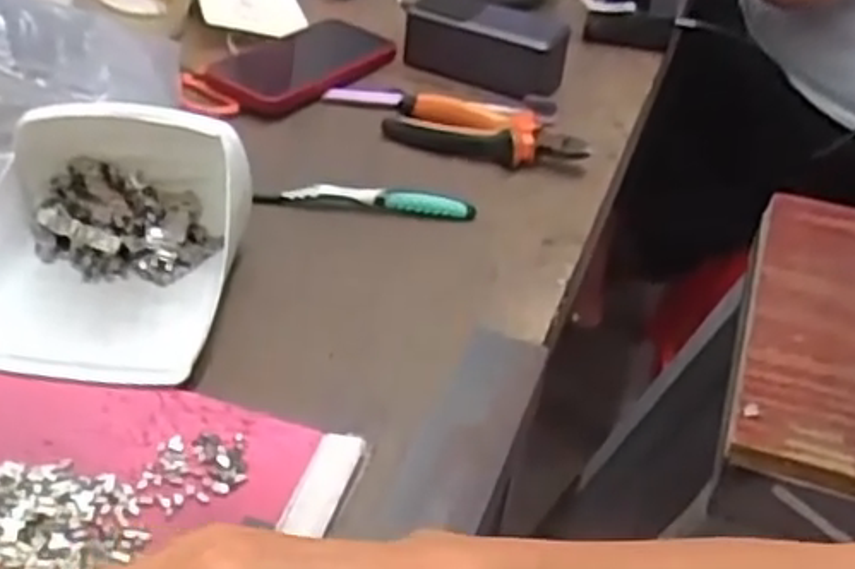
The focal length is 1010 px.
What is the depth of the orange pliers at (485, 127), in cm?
76.4
